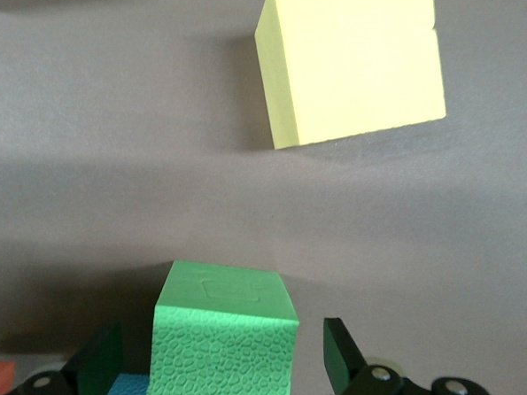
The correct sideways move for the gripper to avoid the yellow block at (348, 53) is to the left.
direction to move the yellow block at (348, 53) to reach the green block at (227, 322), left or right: left
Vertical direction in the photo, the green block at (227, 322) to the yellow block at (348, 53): up.
